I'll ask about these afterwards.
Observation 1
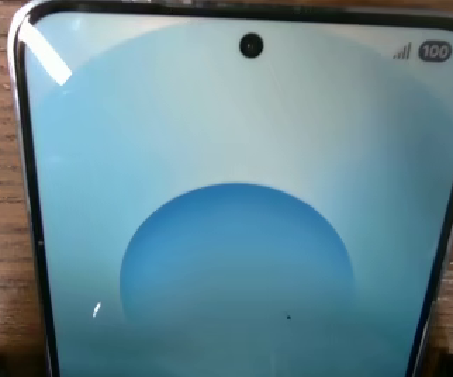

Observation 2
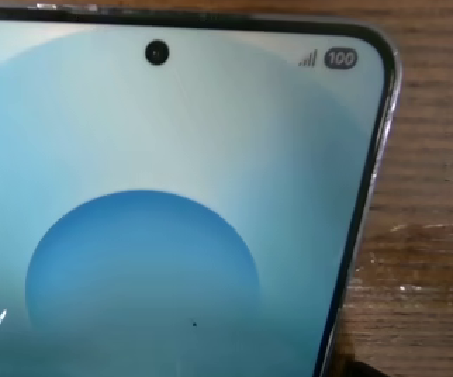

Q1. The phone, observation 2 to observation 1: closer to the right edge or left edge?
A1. Right edge

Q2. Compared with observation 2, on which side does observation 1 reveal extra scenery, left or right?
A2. Left

